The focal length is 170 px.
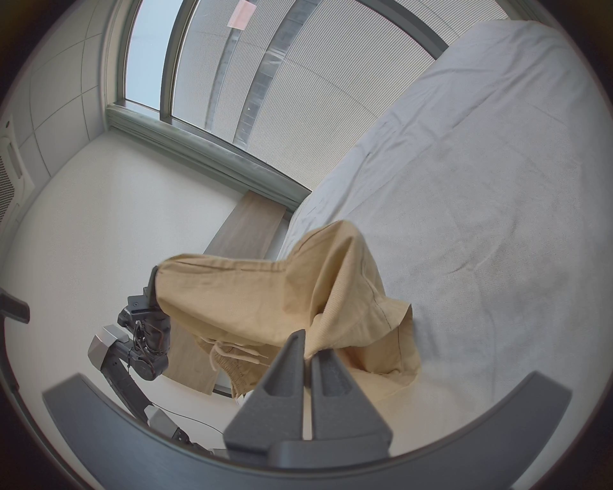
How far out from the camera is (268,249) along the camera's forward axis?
1279 mm

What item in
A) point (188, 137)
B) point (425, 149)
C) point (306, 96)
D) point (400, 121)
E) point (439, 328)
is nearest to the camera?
point (439, 328)

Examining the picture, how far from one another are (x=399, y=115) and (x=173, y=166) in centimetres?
176.8

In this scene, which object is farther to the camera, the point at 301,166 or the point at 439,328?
the point at 301,166

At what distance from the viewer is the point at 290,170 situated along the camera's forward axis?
4.383 ft

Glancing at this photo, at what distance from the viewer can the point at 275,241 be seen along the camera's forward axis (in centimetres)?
135.8

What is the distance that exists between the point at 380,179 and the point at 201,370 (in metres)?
1.221

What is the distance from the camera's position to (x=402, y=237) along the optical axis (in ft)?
0.930

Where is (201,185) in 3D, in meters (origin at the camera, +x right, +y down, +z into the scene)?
(-0.931, -0.532, 1.269)

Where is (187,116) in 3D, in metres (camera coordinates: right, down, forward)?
(-1.087, -1.175, 1.059)

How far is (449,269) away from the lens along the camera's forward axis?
178 mm

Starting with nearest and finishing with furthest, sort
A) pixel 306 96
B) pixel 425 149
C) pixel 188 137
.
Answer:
1. pixel 425 149
2. pixel 306 96
3. pixel 188 137

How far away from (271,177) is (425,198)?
120.2 centimetres

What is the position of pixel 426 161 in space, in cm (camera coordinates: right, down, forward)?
(27.0, -18.8, 29.5)

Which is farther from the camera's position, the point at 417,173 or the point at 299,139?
the point at 299,139

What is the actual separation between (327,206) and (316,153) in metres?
0.667

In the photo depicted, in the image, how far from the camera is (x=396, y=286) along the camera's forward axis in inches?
9.85

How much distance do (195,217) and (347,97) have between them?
1372 mm

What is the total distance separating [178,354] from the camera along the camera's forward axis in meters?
0.669

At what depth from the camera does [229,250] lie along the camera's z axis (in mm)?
1089

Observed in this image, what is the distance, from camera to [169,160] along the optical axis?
1.191 meters

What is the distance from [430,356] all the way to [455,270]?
0.113 meters

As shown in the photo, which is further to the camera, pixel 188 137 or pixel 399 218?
pixel 188 137
